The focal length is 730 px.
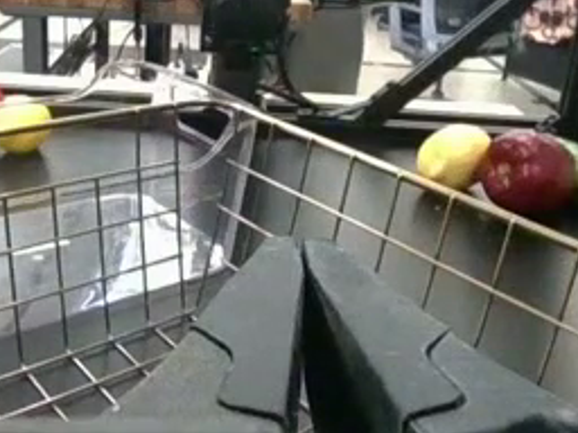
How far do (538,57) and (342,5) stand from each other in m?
4.122

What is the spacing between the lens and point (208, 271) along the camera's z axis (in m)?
0.476

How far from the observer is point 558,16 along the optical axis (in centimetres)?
419.4

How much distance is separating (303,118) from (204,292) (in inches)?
13.60

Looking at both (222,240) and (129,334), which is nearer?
(129,334)

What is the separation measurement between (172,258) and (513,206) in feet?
0.940

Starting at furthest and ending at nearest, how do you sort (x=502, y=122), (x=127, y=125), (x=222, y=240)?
1. (x=502, y=122)
2. (x=127, y=125)
3. (x=222, y=240)

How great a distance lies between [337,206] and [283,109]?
0.689 ft

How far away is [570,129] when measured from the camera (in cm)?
77.9

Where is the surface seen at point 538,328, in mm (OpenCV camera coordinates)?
(149, 66, 459)

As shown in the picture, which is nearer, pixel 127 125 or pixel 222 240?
pixel 222 240

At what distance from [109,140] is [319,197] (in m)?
0.214

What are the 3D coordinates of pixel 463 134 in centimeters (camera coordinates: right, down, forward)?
(14.9, -7.2, 63.4)

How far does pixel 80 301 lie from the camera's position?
0.434 meters

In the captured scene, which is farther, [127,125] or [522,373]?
[127,125]

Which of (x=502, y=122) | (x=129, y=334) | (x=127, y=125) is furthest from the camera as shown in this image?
(x=502, y=122)

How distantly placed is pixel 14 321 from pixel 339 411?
0.347 metres

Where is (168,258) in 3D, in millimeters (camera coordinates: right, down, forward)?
(-79, 26, 474)

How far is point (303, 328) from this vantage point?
90mm

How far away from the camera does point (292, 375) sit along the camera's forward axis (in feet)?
0.238

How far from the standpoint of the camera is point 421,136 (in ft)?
2.512

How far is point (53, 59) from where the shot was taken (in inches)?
77.83

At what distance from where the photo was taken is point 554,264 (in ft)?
1.764
